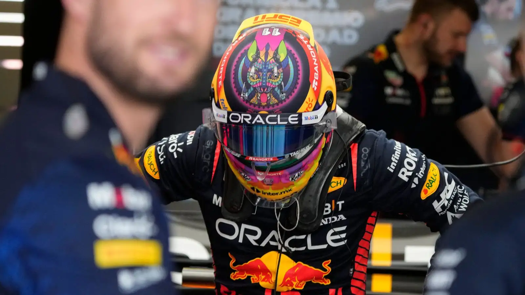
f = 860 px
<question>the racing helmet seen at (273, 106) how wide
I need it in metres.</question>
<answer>0.233</answer>
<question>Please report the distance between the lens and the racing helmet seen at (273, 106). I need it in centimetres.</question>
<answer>160.3</answer>
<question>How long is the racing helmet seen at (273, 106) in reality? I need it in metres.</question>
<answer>0.368</answer>
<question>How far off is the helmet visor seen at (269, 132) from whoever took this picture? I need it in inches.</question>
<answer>63.2</answer>
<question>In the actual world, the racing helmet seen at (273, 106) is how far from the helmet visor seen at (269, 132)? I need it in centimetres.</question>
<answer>4.9</answer>
